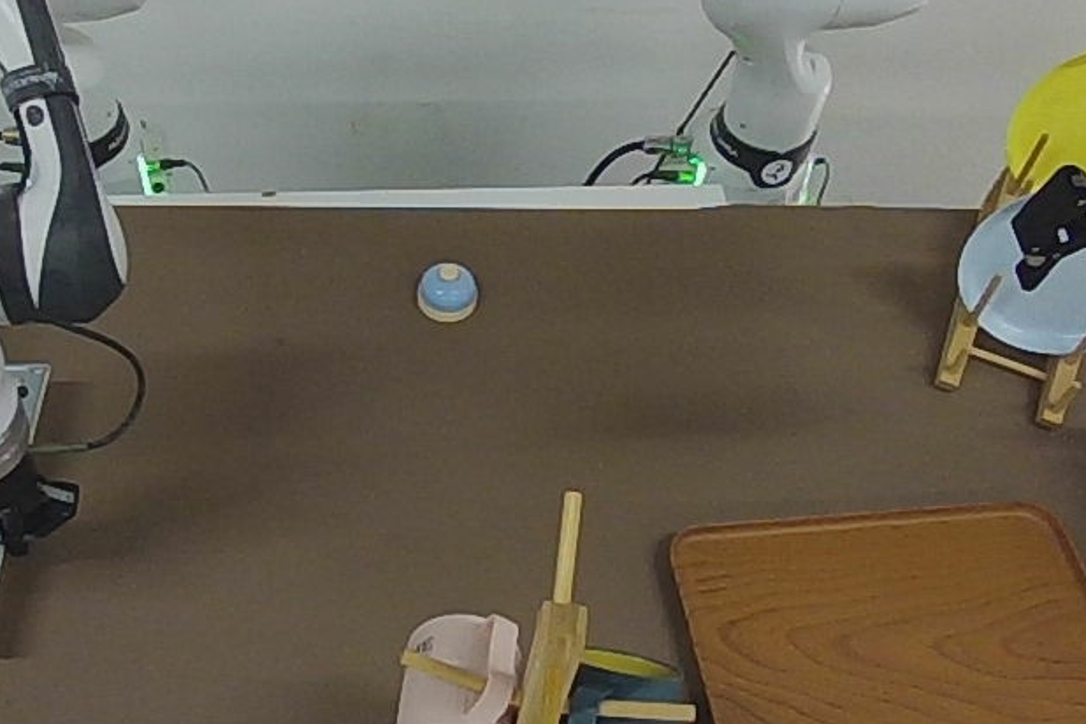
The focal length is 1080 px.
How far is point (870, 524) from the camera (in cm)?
100.1
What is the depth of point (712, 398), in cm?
109.6
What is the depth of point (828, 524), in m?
0.997
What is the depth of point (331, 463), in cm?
104.1
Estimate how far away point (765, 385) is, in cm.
110.1
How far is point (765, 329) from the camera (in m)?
1.139
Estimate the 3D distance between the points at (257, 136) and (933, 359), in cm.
124.3
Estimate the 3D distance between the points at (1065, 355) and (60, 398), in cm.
101.0
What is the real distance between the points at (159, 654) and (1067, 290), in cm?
93.9
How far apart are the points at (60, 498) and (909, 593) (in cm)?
73.7
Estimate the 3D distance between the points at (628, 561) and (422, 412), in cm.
24.9
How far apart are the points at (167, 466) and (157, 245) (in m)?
0.297
